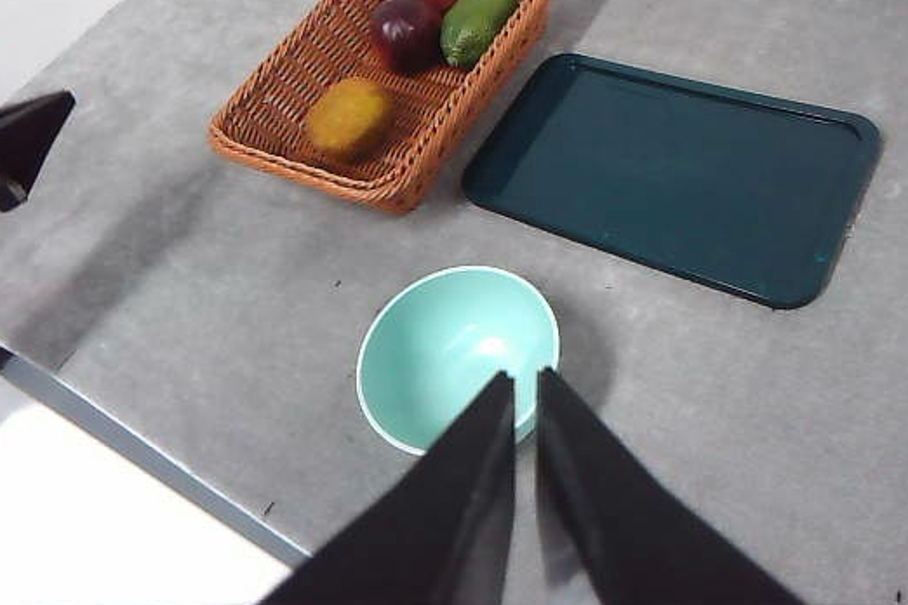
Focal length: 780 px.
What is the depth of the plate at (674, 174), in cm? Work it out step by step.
Physical size: about 27.0 cm
Edge pixels: (508, 109), (851, 223)
Size in pixels = sqrt((851 - 508)^2 + (223 - 109)^2) = 361 px
Depth = focal length * physical size / size in pixels = 780 * 27.0 / 361 = 58.3 cm
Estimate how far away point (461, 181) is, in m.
0.597
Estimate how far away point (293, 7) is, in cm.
79.0
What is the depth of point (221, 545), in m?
0.470
